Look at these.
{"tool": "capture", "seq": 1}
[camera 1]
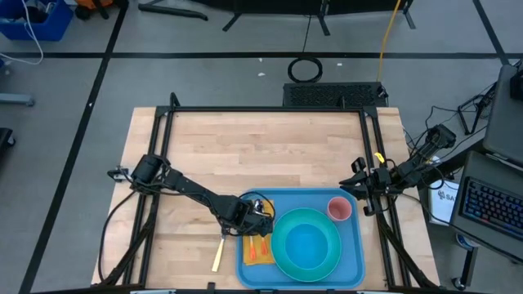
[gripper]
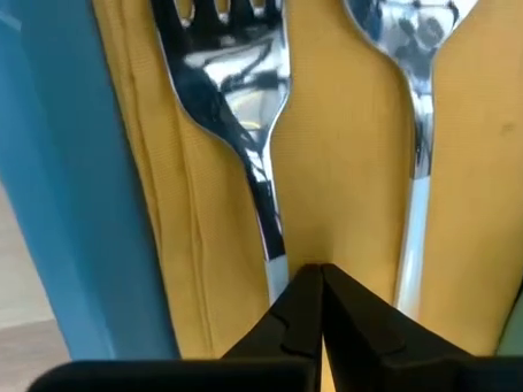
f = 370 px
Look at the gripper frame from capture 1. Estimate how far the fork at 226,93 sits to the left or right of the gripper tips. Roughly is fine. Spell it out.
Left two centimetres.

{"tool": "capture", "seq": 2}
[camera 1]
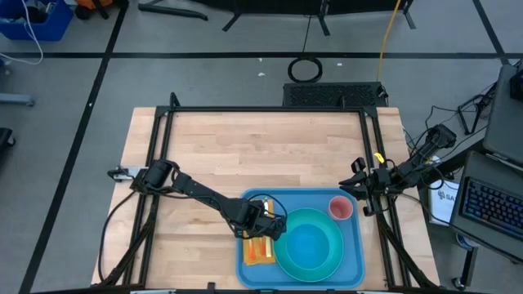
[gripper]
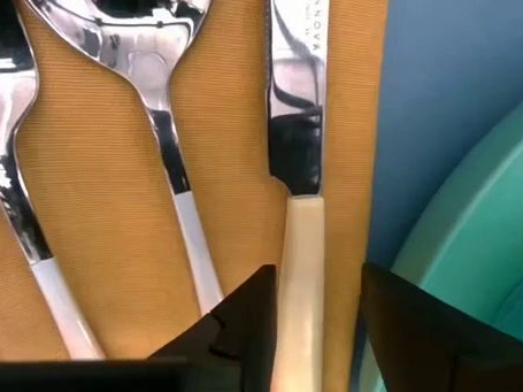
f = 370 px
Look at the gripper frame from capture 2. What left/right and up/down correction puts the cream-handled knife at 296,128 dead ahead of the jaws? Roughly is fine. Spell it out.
Left one centimetre, then up four centimetres.

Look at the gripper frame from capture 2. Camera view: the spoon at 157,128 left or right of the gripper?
Left.

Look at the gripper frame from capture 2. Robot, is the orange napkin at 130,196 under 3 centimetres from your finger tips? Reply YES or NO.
NO.

